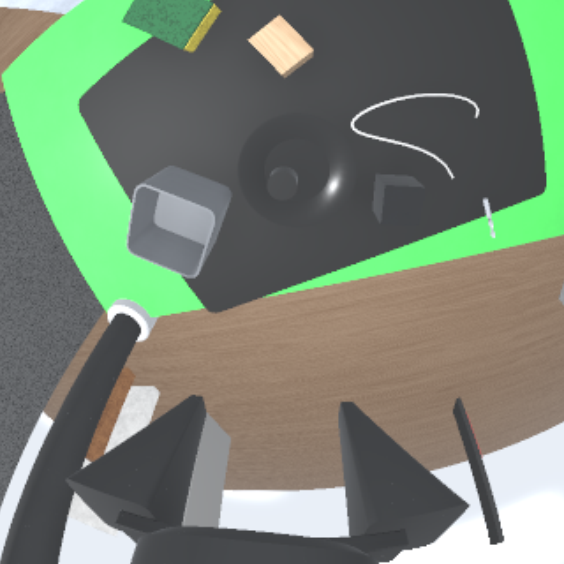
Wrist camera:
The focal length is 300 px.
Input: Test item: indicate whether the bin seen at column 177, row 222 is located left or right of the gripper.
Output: left
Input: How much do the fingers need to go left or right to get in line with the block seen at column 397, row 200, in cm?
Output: right 12.4
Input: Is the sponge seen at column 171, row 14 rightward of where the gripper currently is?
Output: no
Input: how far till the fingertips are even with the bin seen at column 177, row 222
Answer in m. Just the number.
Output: 0.294
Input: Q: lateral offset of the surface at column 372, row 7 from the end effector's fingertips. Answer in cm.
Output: right 9.6
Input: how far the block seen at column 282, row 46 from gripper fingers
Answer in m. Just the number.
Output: 0.297
